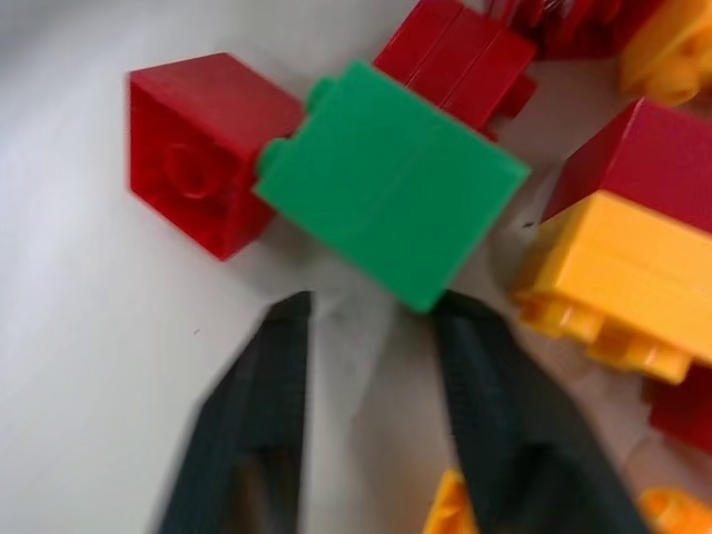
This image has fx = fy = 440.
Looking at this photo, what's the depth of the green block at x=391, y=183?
3.0 inches.
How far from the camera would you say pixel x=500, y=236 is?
4.0 inches.
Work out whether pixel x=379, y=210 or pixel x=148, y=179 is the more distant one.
Pixel x=148, y=179.
